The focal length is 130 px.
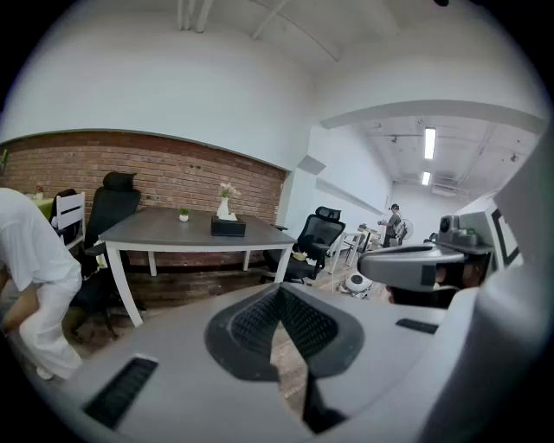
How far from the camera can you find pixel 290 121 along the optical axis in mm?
1402

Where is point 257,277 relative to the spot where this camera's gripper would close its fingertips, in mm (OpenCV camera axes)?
(-265, 676, 1501)

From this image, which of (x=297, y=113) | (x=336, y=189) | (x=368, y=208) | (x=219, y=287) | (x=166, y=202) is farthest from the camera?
(x=368, y=208)

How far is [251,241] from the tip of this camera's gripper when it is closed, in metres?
0.705

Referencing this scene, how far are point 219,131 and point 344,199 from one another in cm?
270.9

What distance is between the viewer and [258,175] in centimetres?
153.0

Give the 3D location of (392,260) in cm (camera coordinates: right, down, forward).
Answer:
(10.3, 3.6, 9.2)

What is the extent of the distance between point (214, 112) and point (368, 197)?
389.3 cm

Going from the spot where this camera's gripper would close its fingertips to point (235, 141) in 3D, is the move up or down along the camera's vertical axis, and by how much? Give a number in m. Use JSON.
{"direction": "up", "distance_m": 0.853}

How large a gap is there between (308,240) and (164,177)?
5.621ft

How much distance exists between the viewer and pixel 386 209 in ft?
15.518

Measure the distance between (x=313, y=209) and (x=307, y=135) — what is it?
123.4 cm

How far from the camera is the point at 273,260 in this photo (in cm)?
122.4

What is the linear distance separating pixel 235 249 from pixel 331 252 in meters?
2.500

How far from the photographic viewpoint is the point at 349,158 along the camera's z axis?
228.9cm

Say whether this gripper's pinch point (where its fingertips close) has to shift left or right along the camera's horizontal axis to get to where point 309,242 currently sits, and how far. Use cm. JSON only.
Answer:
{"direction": "right", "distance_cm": 38.3}

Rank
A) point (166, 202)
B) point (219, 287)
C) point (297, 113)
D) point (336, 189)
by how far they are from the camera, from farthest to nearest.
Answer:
point (336, 189)
point (297, 113)
point (219, 287)
point (166, 202)

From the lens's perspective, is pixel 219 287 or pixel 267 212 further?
pixel 267 212

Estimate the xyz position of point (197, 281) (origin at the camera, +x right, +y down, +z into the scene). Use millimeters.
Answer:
(-883, 672, 1246)

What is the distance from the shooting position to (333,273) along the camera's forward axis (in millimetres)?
2125

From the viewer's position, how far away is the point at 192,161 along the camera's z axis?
3.582ft

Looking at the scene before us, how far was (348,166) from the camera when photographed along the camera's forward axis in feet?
7.619

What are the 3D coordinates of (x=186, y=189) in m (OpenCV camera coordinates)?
(-0.904, -0.322, 1.131)

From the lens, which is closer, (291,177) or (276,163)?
(276,163)

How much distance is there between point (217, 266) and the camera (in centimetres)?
150.7

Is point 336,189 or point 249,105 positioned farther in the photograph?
point 336,189

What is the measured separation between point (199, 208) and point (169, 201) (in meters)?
0.314
